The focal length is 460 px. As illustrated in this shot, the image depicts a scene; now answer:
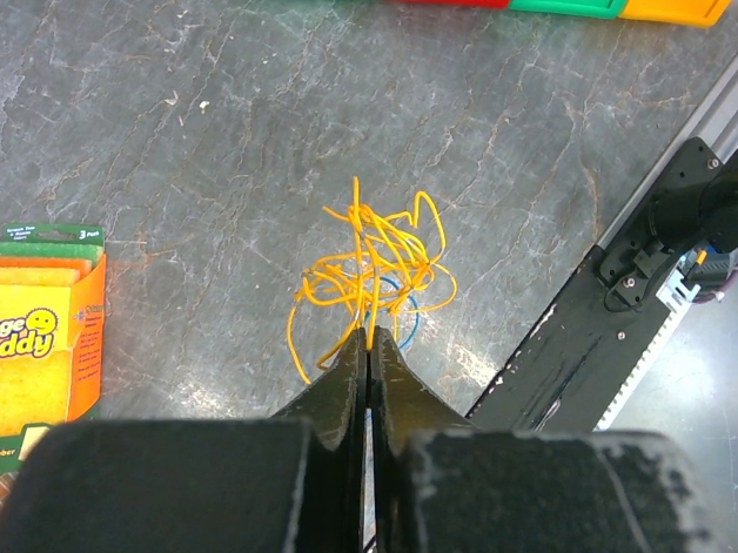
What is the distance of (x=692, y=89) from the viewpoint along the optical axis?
0.501 meters

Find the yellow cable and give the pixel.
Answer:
[371,258]

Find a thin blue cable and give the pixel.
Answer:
[417,317]

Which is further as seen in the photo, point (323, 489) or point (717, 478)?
point (717, 478)

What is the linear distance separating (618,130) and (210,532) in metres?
0.548

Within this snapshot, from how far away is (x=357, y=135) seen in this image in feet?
1.342

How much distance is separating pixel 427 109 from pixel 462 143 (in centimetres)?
4.6

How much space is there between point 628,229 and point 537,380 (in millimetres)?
181

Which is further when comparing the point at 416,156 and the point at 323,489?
the point at 416,156

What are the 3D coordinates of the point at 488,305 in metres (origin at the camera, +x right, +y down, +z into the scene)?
(0.112, 0.028, 0.431)

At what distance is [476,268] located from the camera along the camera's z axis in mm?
430

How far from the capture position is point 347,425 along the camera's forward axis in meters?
0.076

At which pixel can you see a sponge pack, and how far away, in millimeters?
(41,337), 286 millimeters

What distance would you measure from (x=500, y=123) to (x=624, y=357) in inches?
10.47

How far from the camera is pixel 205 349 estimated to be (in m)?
0.372

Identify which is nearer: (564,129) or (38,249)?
(38,249)

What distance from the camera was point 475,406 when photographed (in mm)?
425

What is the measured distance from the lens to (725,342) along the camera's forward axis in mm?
493

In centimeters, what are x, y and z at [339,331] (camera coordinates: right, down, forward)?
(-2.6, 4.8, 39.8)

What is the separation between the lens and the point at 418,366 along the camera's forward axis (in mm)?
413
